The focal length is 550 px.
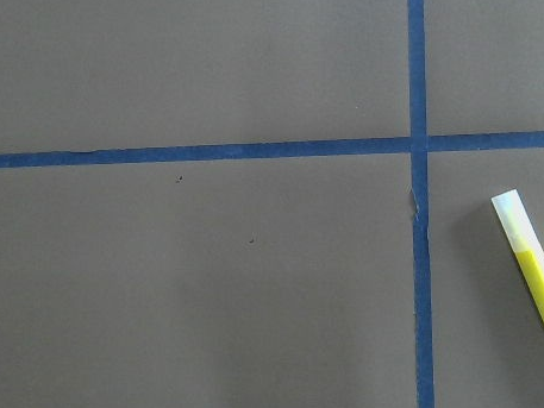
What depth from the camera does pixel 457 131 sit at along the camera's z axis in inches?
13.32

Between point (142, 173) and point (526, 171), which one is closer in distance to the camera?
point (526, 171)

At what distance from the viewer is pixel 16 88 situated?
40.1cm

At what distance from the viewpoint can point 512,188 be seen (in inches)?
13.03

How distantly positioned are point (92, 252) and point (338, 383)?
0.615ft

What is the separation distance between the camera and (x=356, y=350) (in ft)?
1.139

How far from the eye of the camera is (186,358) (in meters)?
0.370

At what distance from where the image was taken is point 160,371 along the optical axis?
1.224 ft

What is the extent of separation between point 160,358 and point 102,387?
0.149 ft

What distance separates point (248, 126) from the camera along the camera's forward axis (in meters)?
0.366

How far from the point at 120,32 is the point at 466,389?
32.7 centimetres

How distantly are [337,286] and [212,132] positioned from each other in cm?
13.1

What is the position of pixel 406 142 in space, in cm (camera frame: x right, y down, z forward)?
(8.5, -3.9, 34.4)

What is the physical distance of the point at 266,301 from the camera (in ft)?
1.181

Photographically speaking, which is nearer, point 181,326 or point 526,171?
point 526,171

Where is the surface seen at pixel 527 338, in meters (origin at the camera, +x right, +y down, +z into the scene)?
(0.154, 0.081, 0.327)

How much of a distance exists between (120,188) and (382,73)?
7.57 inches

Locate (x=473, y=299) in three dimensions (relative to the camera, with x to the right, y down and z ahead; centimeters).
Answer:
(12.4, 5.9, 33.4)

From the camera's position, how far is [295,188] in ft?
1.175

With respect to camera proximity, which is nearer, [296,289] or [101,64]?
[296,289]

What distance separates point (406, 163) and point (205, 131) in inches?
5.30
